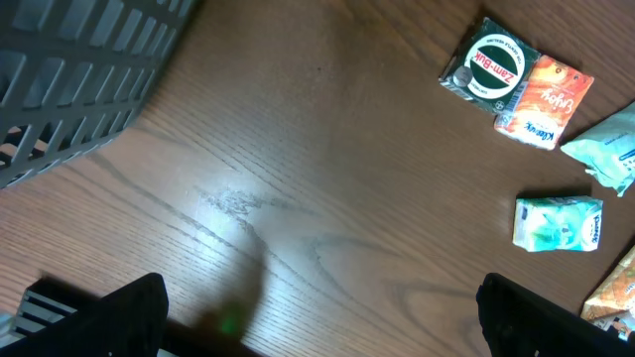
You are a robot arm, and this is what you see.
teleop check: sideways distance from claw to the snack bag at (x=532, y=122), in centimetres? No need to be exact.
That's 20 cm right.

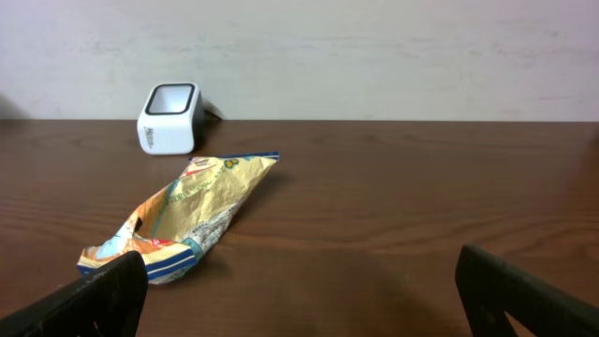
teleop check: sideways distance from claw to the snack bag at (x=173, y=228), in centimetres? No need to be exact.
That's 13 cm left.

